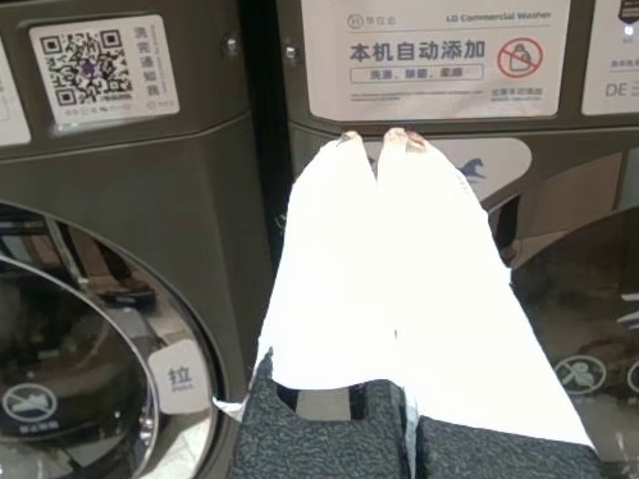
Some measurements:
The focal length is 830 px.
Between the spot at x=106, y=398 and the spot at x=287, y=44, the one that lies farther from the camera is the spot at x=106, y=398.
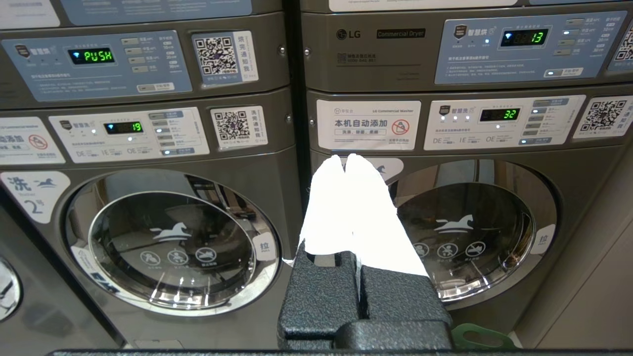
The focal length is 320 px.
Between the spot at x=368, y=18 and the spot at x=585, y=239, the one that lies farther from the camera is the spot at x=585, y=239.
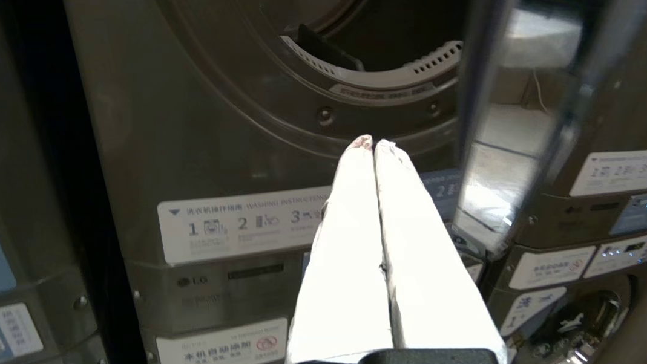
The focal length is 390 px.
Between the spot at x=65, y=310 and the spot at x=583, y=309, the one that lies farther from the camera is the spot at x=583, y=309.
